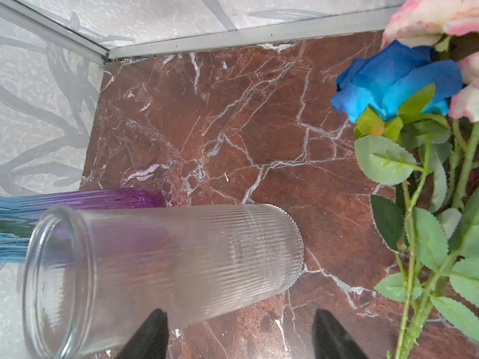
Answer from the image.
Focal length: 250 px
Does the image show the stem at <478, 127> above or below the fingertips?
above

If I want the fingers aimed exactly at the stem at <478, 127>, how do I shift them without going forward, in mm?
165 to the right, then 38 up

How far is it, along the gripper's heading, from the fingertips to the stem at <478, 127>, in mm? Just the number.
103

